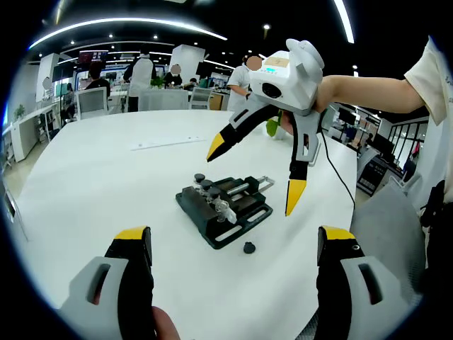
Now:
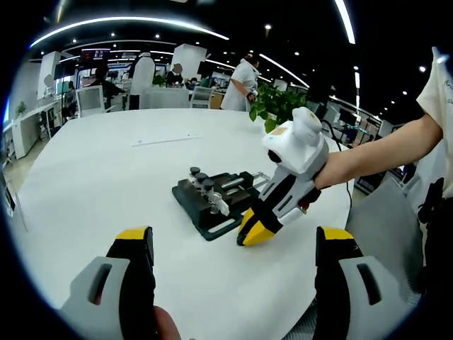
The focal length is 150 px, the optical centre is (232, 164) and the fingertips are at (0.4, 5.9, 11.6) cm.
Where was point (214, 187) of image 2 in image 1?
[221, 195]
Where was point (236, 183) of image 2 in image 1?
[242, 189]
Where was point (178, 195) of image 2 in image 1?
[183, 202]
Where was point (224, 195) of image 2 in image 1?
[231, 203]
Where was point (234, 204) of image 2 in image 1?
[241, 211]
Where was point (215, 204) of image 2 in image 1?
[222, 212]
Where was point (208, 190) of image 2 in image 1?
[214, 198]
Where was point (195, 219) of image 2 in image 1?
[201, 227]
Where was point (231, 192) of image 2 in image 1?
[236, 198]
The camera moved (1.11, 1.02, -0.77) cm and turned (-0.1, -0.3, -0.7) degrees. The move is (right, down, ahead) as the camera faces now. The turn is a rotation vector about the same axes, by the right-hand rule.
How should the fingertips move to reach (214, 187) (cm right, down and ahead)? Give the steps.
Same point in image 1: (221, 195)
Lens distortion: small
Without the rotation = (221, 195) rotated by (0.1, 0.3, 0.7) degrees = (221, 195)
Shift in y = 195 - 187 = 8 px, too small to triangulate
Estimated depth ≈ 26.2 cm
Right of the camera = (x - centre x) × depth / focal length = (214 - 232) × 26.2 / 150 = -3.1 cm
Down from the camera = (y - centre y) × depth / focal length = (187 - 164) × 26.2 / 150 = 4.0 cm
Offset = (right, down, depth) - fingertips = (-3.1, 4.0, 26.2) - (0.4, 5.9, 11.6) = (-3.5, -1.9, 14.6) cm
Between the fingers? no
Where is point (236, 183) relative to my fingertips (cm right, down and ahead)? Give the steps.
Same point in image 1: (242, 189)
Lens distortion: small
Without the rotation = (242, 189) rotated by (0.1, 0.3, 0.7) degrees = (242, 189)
Shift in x = 242 - 236 = 6 px, too small to triangulate
Estimated depth ≈ 29.7 cm
Right of the camera = (x - centre x) × depth / focal length = (236 - 232) × 29.7 / 150 = 0.8 cm
Down from the camera = (y - centre y) × depth / focal length = (183 - 164) × 29.7 / 150 = 3.8 cm
Offset = (right, down, depth) - fingertips = (0.8, 3.8, 29.7) - (0.4, 5.9, 11.6) = (0.4, -2.1, 18.1) cm
Between the fingers? no
